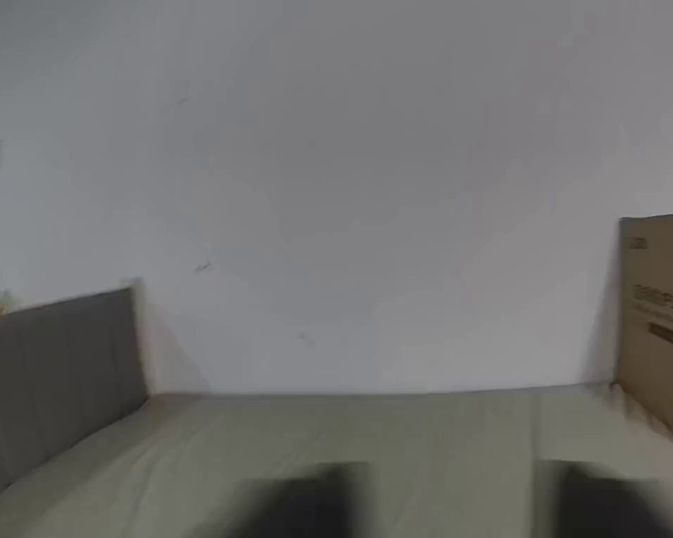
Work out which of pixel <358, 36> and pixel <170, 505> is closer to the camera.

Pixel <170, 505> is in front.

What's nearer the camera in this picture, pixel <519, 469> or pixel <188, 357>?

Pretty sure it's pixel <519, 469>.

Quick one: depth of pixel <557, 228> (centimetres)?

About 96.3 cm.

What is the distance between the camera and pixel <503, 159> (centimetres)?

Depth: 99.3 cm.

what depth is pixel <426, 231> at
(Unit: centimetres)

It's about 105.3 cm away.

